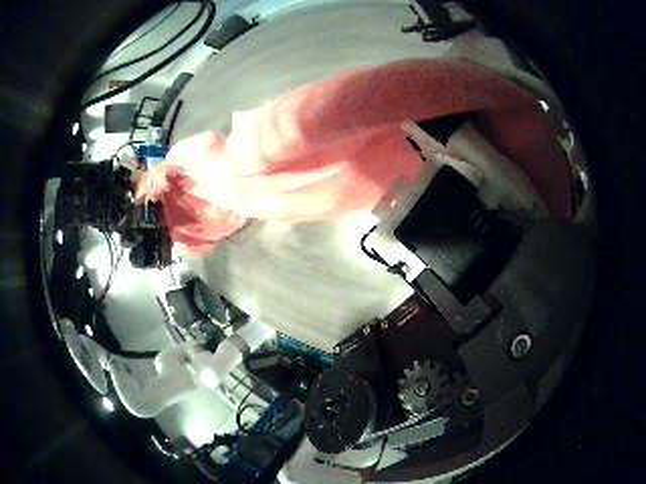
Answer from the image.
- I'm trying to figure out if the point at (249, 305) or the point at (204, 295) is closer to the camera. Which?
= point at (249, 305)
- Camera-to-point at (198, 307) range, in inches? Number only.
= 51.5
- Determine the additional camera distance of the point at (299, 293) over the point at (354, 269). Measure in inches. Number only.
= 2.5
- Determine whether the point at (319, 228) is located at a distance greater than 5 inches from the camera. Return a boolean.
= True
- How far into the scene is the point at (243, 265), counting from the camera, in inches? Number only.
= 15.5
